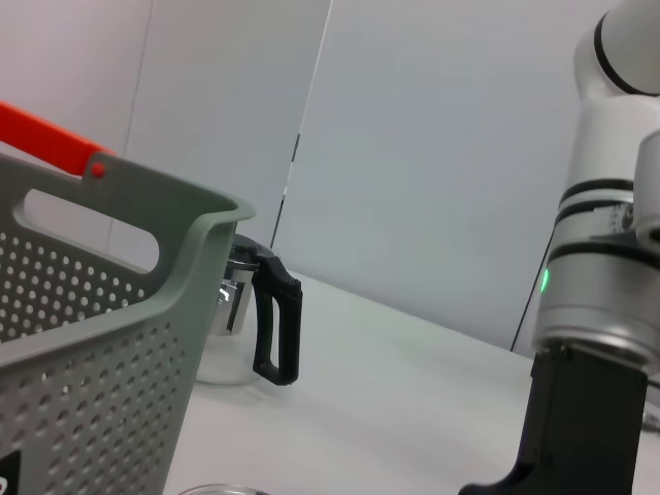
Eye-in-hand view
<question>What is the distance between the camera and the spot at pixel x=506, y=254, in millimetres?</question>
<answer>874mm or so.</answer>
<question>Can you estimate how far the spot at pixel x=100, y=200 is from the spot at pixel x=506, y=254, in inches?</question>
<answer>It's about 24.9in.</answer>
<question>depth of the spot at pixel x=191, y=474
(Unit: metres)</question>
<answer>Roughly 0.416m.</answer>
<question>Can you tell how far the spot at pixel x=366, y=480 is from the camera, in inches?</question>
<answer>About 18.3in.</answer>
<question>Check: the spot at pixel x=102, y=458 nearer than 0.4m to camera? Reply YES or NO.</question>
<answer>YES</answer>
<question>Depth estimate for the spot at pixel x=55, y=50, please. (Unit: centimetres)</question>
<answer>Roughly 49.7cm.</answer>
